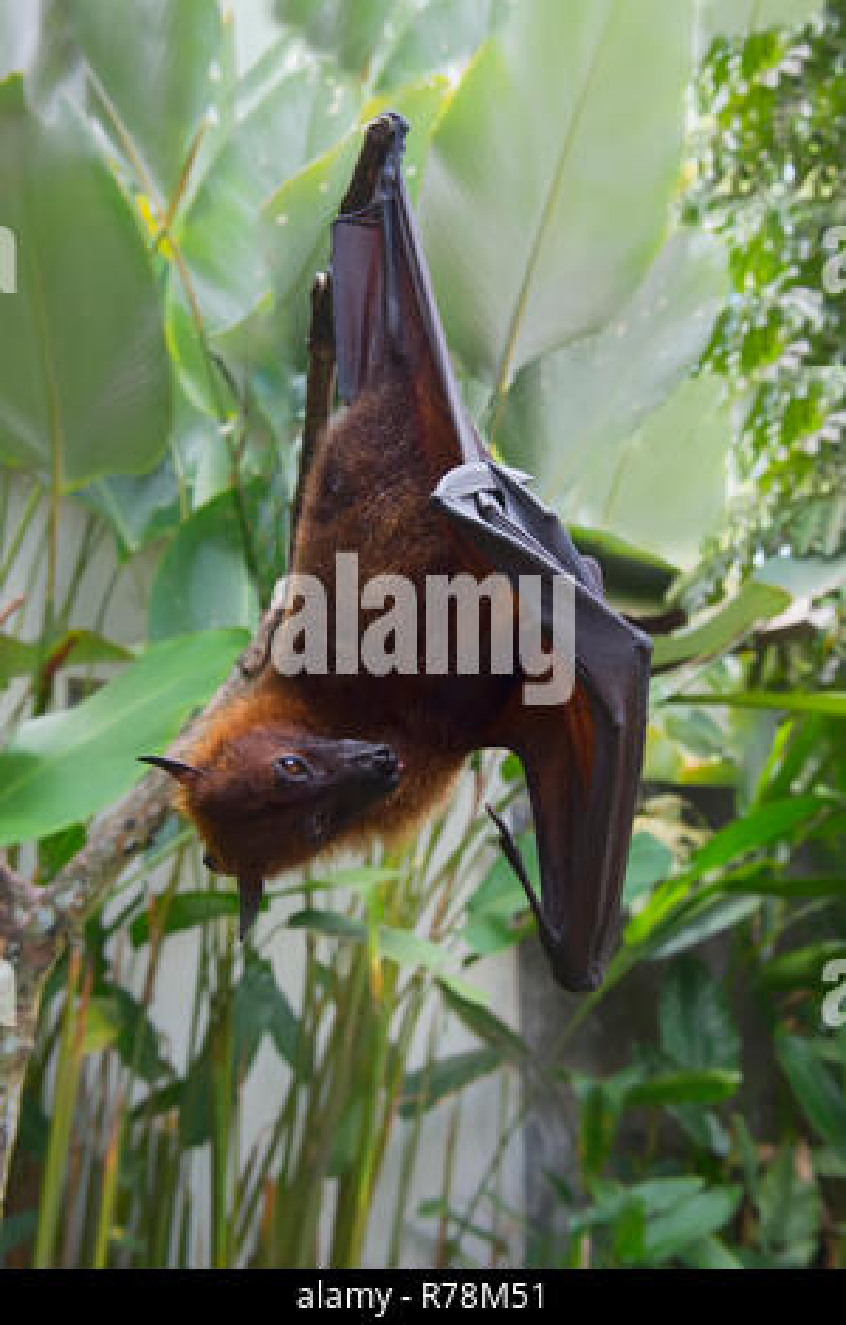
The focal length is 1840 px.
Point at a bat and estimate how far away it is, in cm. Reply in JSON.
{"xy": [424, 537], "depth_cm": 74.4}
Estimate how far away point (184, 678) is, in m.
1.11
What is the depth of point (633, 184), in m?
1.10
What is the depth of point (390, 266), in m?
0.87
